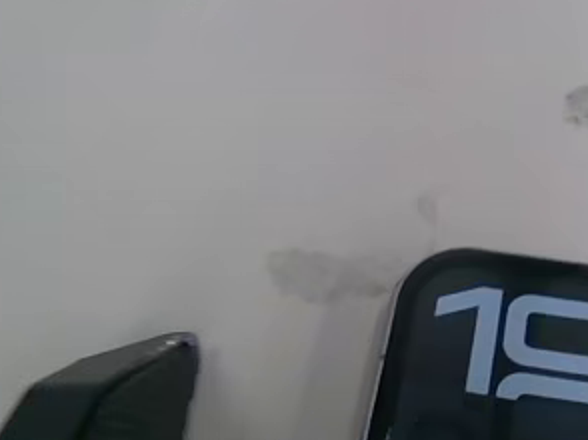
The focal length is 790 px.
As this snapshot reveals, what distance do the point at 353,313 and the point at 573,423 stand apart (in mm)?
33

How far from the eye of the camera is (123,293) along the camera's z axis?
11.3 centimetres

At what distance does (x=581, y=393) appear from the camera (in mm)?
89

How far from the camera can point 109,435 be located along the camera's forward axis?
0.241 feet

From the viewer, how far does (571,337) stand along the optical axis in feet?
0.307

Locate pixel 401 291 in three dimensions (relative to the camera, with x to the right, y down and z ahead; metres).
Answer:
(0.014, 0.009, 0.102)

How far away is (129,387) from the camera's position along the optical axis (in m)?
0.078

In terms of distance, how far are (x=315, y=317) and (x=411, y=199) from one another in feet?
0.077

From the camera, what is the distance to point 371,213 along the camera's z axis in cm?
11.6

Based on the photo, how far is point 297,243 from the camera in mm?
114

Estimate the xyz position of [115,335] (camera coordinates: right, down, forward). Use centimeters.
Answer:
(-2.4, 1.6, 11.0)

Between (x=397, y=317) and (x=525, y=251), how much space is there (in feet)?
0.075

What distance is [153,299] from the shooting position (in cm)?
11.2

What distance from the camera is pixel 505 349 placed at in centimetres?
9.3

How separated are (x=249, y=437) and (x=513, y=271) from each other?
0.131 feet

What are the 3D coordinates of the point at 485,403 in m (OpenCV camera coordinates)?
(0.022, 0.021, 0.089)
